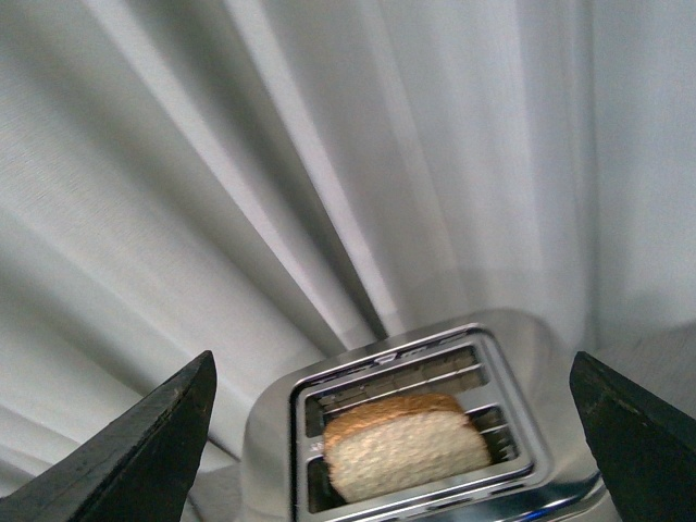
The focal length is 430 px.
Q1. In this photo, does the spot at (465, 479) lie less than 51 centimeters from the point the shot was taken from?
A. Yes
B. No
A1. A

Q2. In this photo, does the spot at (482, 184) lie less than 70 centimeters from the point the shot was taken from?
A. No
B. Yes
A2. B

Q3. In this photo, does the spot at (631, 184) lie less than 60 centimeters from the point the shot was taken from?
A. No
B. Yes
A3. B

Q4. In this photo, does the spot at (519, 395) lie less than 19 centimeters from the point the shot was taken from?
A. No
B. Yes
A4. A

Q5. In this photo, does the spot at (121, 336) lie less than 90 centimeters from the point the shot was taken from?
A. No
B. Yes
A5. B

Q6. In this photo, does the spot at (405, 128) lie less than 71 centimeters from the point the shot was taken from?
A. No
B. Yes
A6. B

